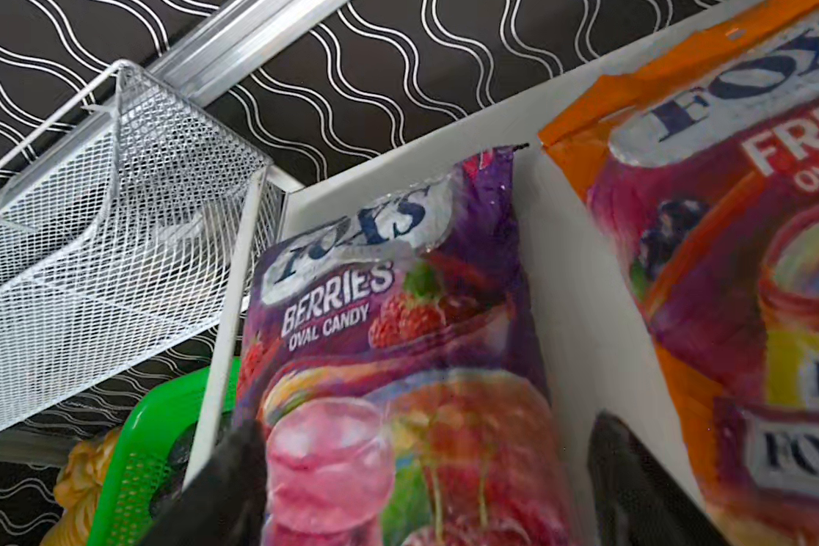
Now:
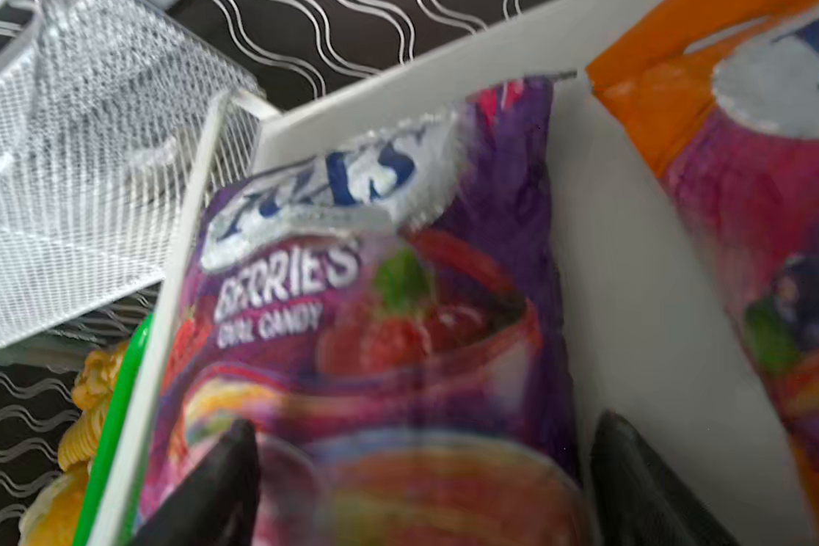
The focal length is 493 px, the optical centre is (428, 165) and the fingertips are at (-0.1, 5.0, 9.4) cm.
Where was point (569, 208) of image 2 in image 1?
[531, 233]
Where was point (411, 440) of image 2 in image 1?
[438, 376]
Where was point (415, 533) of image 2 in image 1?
[447, 430]
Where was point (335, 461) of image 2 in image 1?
[388, 398]
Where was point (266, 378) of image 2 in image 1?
[331, 360]
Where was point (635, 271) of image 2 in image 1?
[573, 265]
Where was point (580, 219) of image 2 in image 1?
[538, 238]
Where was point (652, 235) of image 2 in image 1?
[583, 242]
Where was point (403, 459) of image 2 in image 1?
[434, 388]
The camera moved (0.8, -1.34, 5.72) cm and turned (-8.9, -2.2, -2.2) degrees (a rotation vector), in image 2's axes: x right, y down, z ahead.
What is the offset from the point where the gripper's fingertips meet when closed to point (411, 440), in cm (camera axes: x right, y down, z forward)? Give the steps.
Match in image 1: (438, 376)
Lens distortion: small
Without the rotation = (438, 376) rotated by (8.9, 2.2, 2.2) degrees = (450, 291)
Disparity in y = 291 - 440 = -149 px
Pixels from centre = 291 - 165 = 126 px
Depth = (focal length * move down - pixels from centre * move ahead) / disparity = (493 * (-1.34) - 126 * 5.72) / (-149) = (-660.62 - 720.72) / (-149) = -1381.34 / (-149) = 9.3 cm
Right of the camera: about -0.3 cm
Down from the camera: about 4.9 cm
Offset = (right, down, depth) - fingertips = (-0.3, 4.9, 9.3) - (-0.1, 5.0, 9.4) = (-0.2, -0.1, -0.1) cm
If I closed now, would that point be between the fingertips? yes
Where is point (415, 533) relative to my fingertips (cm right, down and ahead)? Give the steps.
Match in image 1: (447, 430)
Lens distortion: small
Without the rotation = (447, 430) rotated by (8.9, 2.2, 2.2) degrees = (456, 339)
Disparity in y = 339 - 533 = -194 px
Pixels from centre = 339 - 165 = 174 px
Depth = (focal length * move down - pixels from centre * move ahead) / disparity = (493 * (-1.34) - 174 * 5.72) / (-194) = (-660.62 - 995.28) / (-194) = -1655.9 / (-194) = 8.5 cm
Right of the camera: about -0.2 cm
Down from the camera: about 6.0 cm
Offset = (right, down, depth) - fingertips = (-0.2, 6.0, 8.5) - (-0.1, 5.0, 9.4) = (-0.1, 1.0, -0.9) cm
If I closed now, would that point be between the fingertips? yes
